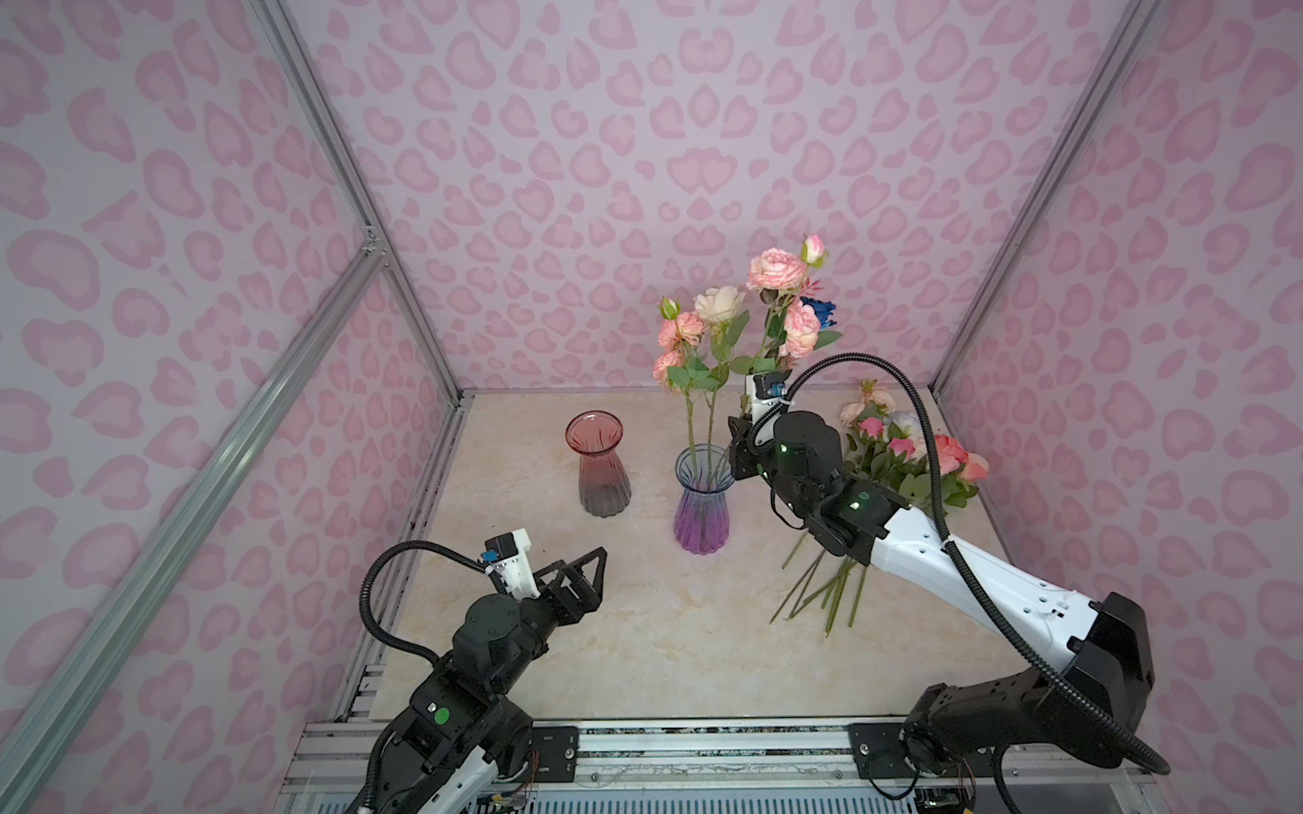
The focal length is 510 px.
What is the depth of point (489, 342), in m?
1.163
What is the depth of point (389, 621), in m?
0.904
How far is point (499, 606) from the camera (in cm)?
55.8
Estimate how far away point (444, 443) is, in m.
1.190
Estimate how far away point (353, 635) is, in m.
0.907
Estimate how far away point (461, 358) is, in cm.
119.7
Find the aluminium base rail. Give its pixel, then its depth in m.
(312, 756), 0.778 m
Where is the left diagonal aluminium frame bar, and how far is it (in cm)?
(326, 322), 78.6 cm
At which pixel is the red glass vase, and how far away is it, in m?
(605, 490), 0.939 m
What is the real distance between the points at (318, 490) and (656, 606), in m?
0.591
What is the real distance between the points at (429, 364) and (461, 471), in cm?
27.2
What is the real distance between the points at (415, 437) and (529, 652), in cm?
68.7
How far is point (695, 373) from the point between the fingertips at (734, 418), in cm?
8.9
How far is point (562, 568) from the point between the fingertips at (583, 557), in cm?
9.3
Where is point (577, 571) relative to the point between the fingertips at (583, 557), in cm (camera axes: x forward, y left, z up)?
-9.5, -0.9, 0.5
